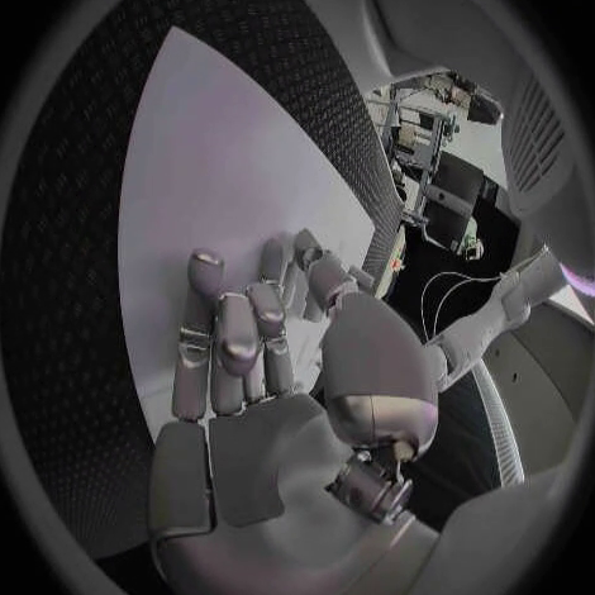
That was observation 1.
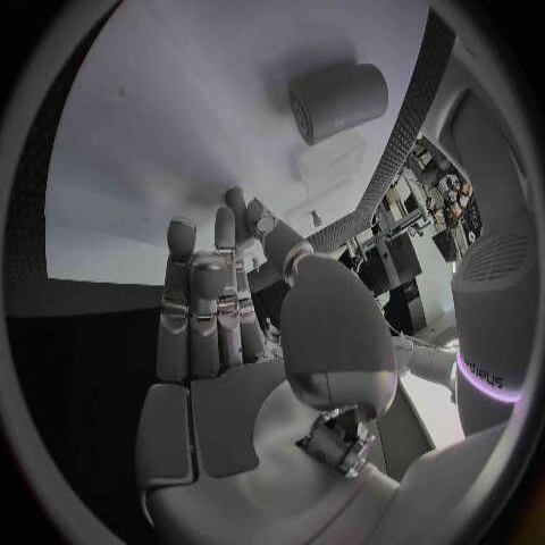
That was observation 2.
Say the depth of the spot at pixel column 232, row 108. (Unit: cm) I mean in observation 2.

6.5 centimeters

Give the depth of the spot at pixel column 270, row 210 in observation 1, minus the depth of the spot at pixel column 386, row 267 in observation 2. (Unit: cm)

-89.0 centimeters

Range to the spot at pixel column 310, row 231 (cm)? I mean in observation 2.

31.7 centimeters

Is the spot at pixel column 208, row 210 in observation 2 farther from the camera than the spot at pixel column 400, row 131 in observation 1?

no

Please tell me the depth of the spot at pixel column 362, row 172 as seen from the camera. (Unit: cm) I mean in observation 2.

18.4 centimeters

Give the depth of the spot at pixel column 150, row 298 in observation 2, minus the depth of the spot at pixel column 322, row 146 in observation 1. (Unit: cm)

11.8 centimeters

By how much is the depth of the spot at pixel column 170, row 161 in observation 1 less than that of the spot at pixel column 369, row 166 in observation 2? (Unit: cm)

12.0 centimeters

